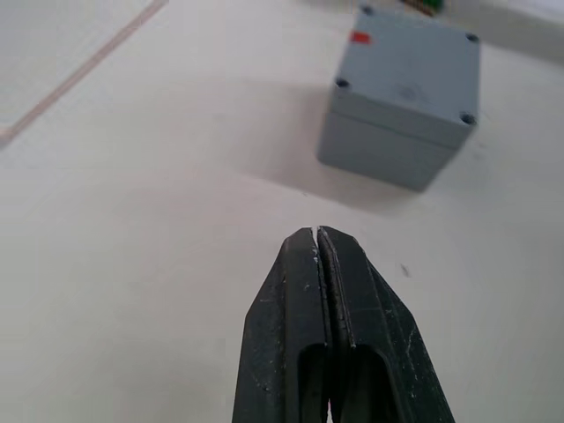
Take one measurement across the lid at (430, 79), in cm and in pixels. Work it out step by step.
Actual span ≈ 7.1 cm
Edge pixels: (344, 54), (478, 94)
Span in the image = sqrt((478 - 344)^2 + (94 - 54)^2) = 140 px
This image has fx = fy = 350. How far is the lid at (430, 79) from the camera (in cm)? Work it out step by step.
Distance from the camera = focal length * actual span / span in the image = 350 * 7.1 / 140 = 17.8 cm
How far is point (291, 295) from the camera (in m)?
0.066
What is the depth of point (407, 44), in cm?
19.0
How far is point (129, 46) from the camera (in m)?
0.261
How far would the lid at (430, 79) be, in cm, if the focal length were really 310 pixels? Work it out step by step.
Distance from the camera = focal length * actual span / span in the image = 310 * 7.1 / 140 = 15.7 cm
